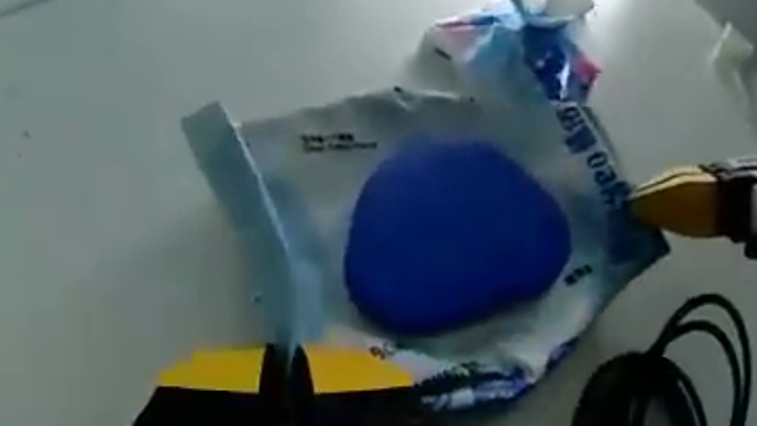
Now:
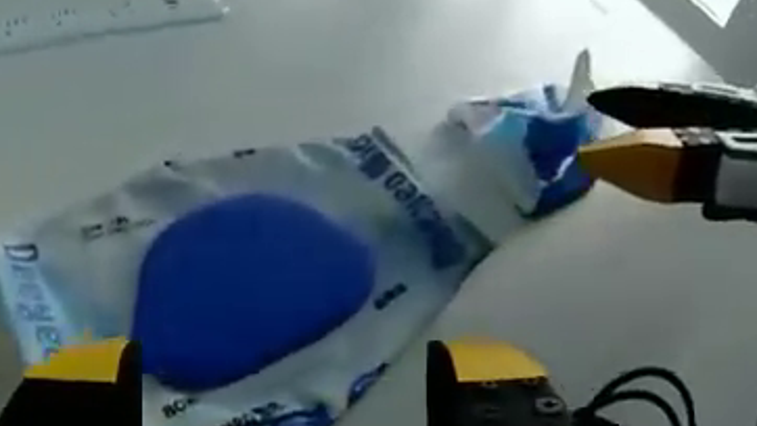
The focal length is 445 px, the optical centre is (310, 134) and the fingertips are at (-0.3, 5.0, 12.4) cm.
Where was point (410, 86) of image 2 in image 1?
[358, 17]
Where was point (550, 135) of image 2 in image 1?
[541, 44]
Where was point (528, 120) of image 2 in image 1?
[518, 34]
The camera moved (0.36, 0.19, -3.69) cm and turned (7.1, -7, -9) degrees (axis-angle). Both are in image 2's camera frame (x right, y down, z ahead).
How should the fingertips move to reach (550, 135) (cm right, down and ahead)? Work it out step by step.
Same point in image 1: (541, 44)
Lens distortion: too large to triangulate
Estimated depth ≈ 27.5 cm
Right of the camera ≈ 16.6 cm
Down from the camera ≈ 0.0 cm
From the fingertips = (right, down, depth) - fingertips = (16.6, 0.0, 27.5) - (-0.3, 5.0, 12.4) = (16.9, -5.0, 15.1) cm
Between the fingers? no
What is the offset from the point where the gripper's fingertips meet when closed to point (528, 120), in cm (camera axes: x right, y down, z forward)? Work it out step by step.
Same point in image 1: (518, 34)
Lens distortion: too large to triangulate
Estimated depth ≈ 28.4 cm
Right of the camera ≈ 15.3 cm
Down from the camera ≈ -1.0 cm
From the fingertips = (right, down, depth) - fingertips = (15.3, -1.0, 28.4) - (-0.3, 5.0, 12.4) = (15.6, -6.0, 16.0) cm
Between the fingers? no
